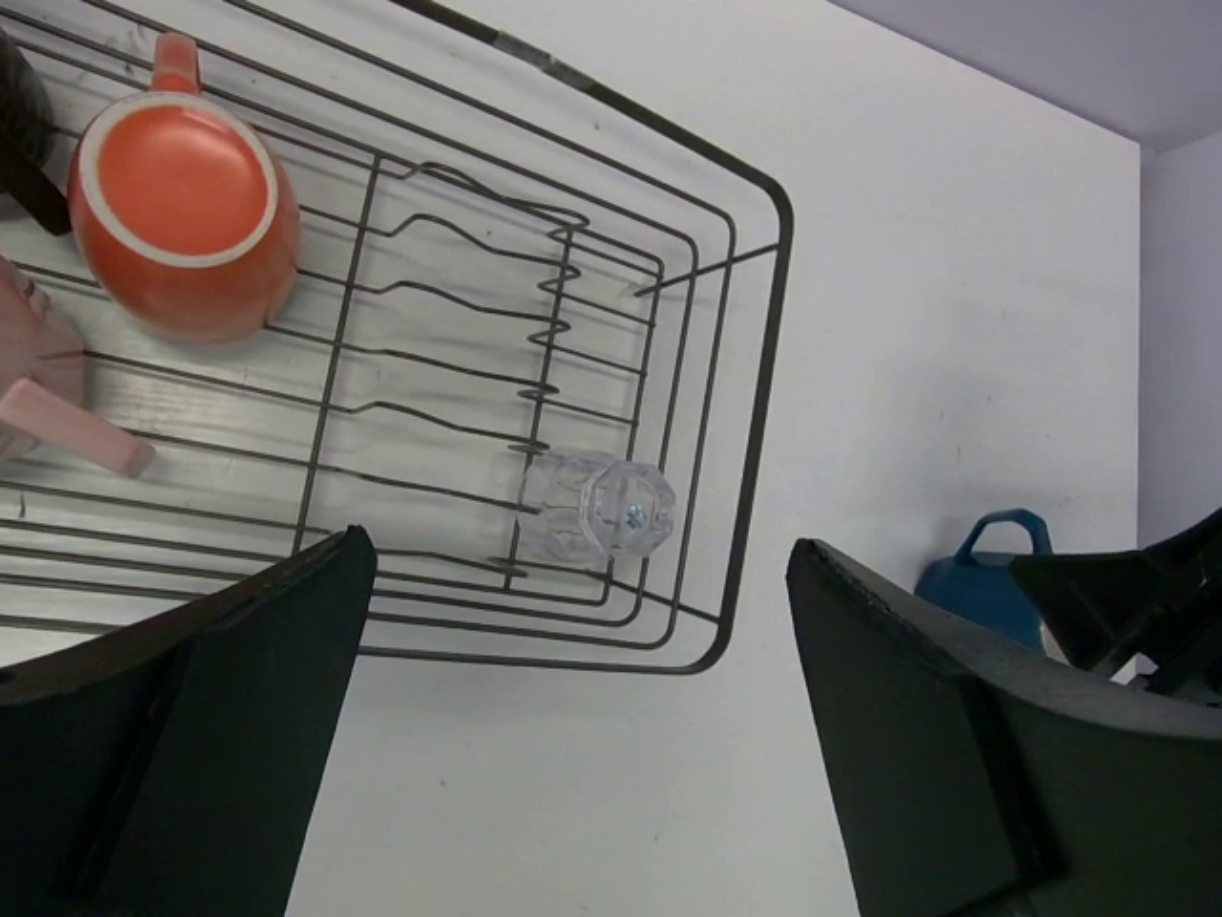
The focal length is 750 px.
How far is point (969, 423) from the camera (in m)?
0.613
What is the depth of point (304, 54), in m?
0.379
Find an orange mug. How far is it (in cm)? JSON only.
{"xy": [180, 199], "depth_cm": 24.4}
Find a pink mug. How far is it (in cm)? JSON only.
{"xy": [41, 339], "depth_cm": 25.2}
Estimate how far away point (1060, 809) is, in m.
0.061
